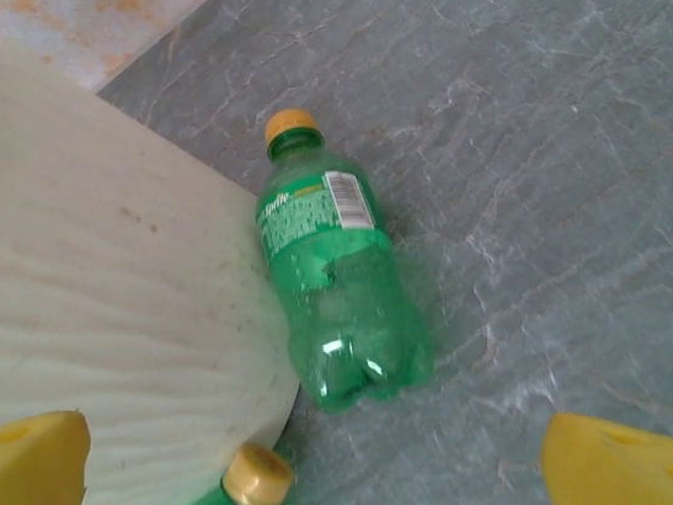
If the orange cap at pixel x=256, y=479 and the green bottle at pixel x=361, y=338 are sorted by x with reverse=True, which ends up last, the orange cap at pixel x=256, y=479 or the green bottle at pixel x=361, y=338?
The orange cap.
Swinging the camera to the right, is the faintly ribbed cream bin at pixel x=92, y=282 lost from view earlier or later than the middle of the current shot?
Earlier.
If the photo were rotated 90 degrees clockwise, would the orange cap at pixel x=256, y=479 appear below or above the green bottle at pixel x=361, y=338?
Above.
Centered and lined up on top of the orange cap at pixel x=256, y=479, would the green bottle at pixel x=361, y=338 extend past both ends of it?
Yes.
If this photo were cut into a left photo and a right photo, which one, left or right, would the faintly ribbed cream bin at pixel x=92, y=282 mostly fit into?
Left.
